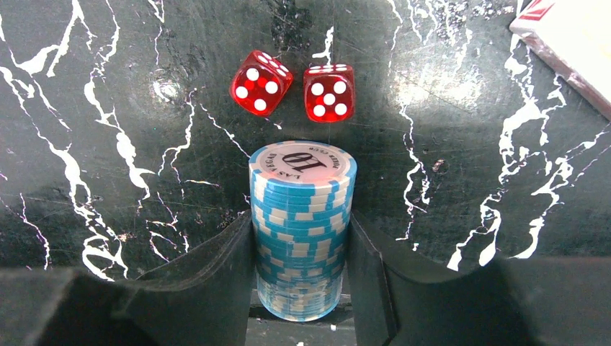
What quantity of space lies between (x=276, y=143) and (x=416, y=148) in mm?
60

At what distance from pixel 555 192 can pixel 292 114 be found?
121 millimetres

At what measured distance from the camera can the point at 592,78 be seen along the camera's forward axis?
0.097 metres

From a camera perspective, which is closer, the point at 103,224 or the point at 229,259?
the point at 229,259

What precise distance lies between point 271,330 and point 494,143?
17.3cm

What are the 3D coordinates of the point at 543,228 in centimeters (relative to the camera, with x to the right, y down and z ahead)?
(11.3, 2.5, 14.7)

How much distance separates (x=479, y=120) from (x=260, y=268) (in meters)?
0.109

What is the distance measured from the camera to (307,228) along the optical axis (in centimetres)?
11.4

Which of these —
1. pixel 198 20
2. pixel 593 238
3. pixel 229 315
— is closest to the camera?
pixel 229 315

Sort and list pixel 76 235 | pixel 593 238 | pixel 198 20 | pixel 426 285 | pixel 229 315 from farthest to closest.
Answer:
1. pixel 76 235
2. pixel 593 238
3. pixel 198 20
4. pixel 229 315
5. pixel 426 285

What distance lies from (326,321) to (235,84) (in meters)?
0.158

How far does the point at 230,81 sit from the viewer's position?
0.409 feet

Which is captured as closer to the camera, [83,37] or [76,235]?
[83,37]

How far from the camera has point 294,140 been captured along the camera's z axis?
0.135 m

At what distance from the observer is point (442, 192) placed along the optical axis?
14.2 cm

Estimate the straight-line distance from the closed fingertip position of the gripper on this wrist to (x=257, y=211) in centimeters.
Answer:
3.5

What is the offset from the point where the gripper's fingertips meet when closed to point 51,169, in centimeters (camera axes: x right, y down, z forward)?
(-12.4, -2.3, 0.4)

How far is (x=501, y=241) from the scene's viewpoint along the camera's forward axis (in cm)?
15.3

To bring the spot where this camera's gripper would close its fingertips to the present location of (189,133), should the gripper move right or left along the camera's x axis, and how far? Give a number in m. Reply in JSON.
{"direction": "left", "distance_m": 0.049}

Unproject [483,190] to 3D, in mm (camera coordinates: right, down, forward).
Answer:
(80, 7, 140)

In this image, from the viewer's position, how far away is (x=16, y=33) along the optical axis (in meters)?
0.122

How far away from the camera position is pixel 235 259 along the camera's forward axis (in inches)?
3.92

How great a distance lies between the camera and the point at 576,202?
13.9 centimetres

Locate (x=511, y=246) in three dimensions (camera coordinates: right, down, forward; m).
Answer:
(0.102, 0.035, 0.154)

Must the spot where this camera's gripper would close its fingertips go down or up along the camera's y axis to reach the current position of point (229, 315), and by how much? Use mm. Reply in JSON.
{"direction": "down", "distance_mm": 22}

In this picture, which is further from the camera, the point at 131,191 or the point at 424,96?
the point at 131,191

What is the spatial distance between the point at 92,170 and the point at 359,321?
0.141 m
